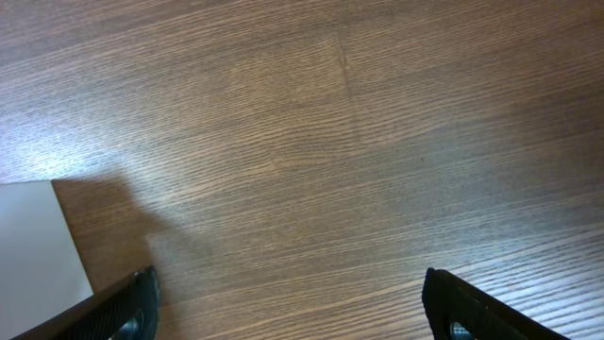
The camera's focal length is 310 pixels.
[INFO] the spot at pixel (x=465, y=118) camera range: 25.8 cm
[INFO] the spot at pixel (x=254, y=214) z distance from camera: 26.1 cm
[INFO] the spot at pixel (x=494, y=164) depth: 25.9 cm
